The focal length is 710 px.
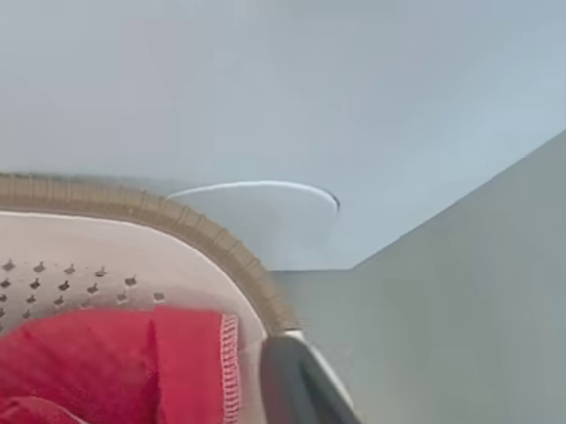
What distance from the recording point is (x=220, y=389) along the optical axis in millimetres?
255

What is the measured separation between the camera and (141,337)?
0.267 metres

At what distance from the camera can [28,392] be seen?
254mm

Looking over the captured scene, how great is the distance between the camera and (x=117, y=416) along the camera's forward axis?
259 millimetres

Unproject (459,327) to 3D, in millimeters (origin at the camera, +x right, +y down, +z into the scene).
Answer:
(117, 80, 503)

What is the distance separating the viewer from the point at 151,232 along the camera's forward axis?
0.268 meters

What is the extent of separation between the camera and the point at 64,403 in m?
0.257

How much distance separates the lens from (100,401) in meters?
0.260

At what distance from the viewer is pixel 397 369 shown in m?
0.465

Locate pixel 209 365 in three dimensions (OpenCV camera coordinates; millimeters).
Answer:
(-26, 57, 259)

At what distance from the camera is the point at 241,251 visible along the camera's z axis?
0.879 feet

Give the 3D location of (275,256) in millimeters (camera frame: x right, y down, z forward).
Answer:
(-4, 23, 360)
